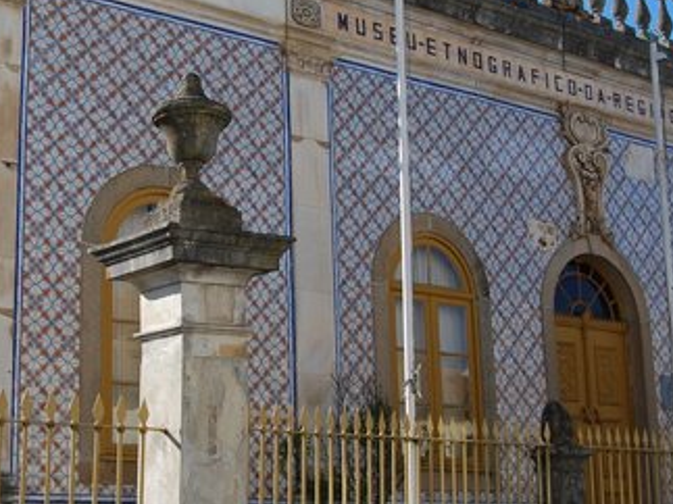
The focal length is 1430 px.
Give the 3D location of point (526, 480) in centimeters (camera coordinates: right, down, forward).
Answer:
(156, 188, 1198)

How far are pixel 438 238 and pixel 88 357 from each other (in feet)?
11.8

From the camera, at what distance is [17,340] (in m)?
9.07

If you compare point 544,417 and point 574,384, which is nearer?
point 544,417

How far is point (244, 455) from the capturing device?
641 cm

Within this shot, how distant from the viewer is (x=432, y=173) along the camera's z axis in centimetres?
1196

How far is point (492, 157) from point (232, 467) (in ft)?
22.0

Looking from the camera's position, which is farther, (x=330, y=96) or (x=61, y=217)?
(x=330, y=96)

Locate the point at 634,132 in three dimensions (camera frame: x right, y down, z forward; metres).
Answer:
(2.87, -1.16, 13.96)

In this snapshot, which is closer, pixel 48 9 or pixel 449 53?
pixel 48 9

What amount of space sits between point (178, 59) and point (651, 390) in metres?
5.63

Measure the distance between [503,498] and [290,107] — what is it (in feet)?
11.9

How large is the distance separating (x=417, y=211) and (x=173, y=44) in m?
2.55

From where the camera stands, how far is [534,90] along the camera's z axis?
13053 millimetres

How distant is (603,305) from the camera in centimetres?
1350

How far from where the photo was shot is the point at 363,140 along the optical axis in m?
11.5

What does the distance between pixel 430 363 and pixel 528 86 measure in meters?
2.94

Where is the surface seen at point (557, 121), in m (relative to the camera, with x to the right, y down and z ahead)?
(2.03, -1.20, 13.25)

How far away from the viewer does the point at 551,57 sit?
13255 millimetres

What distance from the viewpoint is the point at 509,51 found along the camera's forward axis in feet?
42.4

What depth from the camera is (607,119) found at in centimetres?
1368
